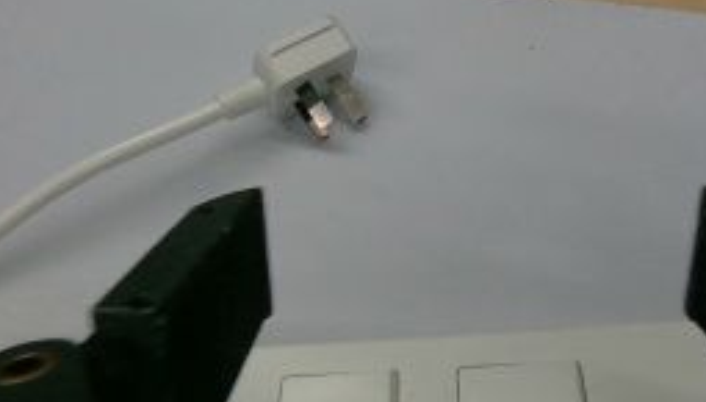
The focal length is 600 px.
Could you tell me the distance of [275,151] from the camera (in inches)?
9.44

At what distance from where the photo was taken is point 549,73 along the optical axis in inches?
9.21

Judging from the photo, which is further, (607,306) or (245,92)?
(245,92)

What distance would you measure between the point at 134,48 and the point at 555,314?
23.2cm

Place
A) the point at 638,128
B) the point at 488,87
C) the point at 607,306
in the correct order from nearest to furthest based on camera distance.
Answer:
1. the point at 607,306
2. the point at 638,128
3. the point at 488,87

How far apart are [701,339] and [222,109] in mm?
171

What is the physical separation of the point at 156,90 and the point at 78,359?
0.226m

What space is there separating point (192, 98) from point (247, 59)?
0.100ft

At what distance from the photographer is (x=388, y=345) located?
0.155 m

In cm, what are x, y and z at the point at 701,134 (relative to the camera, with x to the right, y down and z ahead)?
(12.4, -2.4, 20.0)

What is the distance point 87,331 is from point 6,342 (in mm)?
27

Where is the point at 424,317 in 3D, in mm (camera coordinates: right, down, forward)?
(23, 36, 184)

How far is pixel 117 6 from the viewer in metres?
0.326

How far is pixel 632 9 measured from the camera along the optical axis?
0.246 metres

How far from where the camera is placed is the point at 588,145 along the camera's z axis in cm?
20.9

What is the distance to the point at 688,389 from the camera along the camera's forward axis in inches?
5.20

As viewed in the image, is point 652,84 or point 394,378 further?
point 652,84

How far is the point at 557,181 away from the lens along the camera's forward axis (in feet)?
0.665

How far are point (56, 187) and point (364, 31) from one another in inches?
5.48

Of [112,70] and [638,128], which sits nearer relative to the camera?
[638,128]

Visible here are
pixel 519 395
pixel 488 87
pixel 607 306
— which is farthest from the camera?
pixel 488 87

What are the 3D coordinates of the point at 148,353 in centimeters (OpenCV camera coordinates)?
(-2.2, 1.6, 6.9)

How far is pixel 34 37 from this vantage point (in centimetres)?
32.4
